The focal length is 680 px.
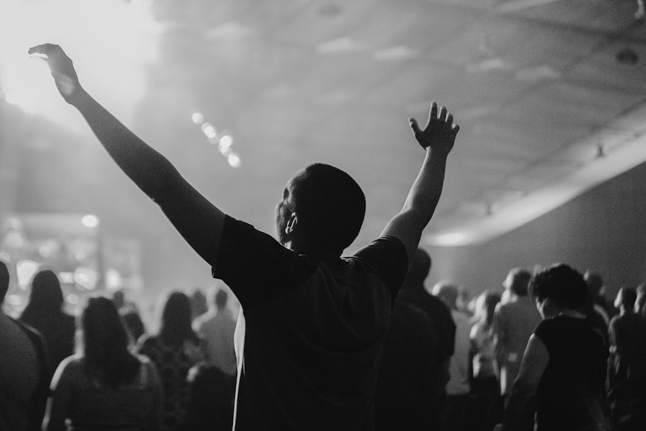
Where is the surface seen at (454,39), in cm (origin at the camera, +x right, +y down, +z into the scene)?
(188, -251, 980)

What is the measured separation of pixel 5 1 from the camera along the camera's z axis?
30.1ft

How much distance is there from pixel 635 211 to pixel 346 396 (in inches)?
473

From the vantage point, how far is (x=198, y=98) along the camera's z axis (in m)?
12.5

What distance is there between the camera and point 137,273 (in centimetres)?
1869

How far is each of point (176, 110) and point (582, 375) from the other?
38.5 ft

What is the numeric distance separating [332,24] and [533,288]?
275 inches

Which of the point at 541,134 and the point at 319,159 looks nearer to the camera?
the point at 541,134

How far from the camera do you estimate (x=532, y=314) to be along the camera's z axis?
485 centimetres

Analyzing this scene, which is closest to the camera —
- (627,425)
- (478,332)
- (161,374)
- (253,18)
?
(161,374)

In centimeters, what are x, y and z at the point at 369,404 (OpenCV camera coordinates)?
(9, 38, 137)

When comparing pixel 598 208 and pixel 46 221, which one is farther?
pixel 46 221

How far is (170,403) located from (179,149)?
12.0 metres

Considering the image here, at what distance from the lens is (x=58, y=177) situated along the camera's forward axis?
17.8 metres

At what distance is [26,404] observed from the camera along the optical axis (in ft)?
10.0

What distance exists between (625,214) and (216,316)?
9409 millimetres

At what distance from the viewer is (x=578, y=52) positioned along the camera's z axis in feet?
33.3

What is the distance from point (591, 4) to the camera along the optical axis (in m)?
8.83

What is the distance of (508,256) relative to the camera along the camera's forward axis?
14675mm

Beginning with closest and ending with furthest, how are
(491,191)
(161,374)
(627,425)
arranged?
(161,374)
(627,425)
(491,191)

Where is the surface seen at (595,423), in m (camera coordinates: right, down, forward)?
(1.09, 0.83, 2.73)

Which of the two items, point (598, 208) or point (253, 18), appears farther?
point (598, 208)

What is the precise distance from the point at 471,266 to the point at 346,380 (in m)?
14.8
